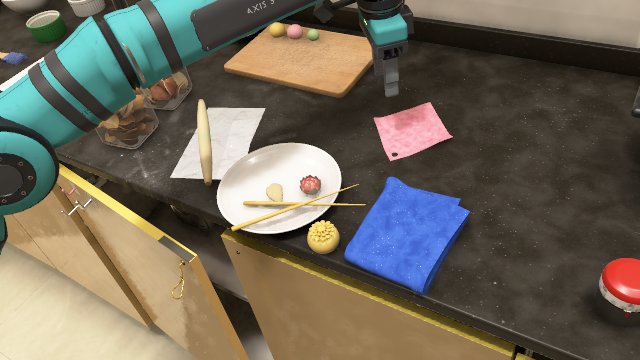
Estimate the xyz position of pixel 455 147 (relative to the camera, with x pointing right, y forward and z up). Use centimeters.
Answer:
(22.5, 89.2, 5.4)

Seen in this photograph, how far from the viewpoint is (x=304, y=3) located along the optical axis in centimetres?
68.7

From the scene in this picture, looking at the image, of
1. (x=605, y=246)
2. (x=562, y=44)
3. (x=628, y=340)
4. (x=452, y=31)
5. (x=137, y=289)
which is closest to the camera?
(x=628, y=340)

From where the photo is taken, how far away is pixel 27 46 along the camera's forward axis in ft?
4.603

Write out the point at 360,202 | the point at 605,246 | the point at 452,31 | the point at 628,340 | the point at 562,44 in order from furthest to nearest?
the point at 452,31 → the point at 562,44 → the point at 360,202 → the point at 605,246 → the point at 628,340

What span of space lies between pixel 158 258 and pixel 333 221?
0.379 m

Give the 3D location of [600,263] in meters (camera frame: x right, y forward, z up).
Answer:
(0.364, 0.696, -0.108)

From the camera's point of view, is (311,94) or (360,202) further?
(311,94)

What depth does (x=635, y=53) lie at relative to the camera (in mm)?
927

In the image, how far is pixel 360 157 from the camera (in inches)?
35.78

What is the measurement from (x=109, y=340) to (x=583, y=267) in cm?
144.4

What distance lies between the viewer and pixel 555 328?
25.30 inches

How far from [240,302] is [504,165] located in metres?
0.958

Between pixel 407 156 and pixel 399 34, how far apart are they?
0.702 feet

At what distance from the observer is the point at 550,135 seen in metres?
0.880

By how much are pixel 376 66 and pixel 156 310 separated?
35.18 inches

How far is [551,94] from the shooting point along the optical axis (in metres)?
0.953

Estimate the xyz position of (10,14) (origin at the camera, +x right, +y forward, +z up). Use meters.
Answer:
(-0.908, 1.572, 0.485)

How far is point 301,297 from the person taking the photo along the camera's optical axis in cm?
89.9

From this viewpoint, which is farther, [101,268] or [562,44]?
[101,268]

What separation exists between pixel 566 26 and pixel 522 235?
1.484 ft

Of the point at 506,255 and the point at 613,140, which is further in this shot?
the point at 613,140

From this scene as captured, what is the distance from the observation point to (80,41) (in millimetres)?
591
